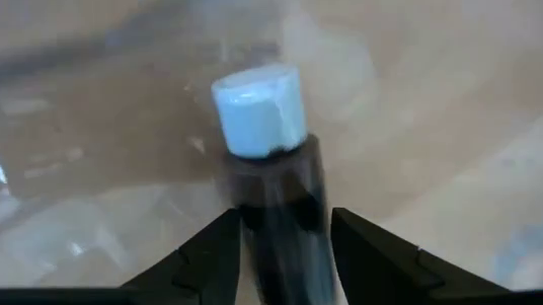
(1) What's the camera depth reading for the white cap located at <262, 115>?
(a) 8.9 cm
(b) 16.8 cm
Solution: (a)
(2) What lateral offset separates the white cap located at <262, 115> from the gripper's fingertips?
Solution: Left 0.8 cm
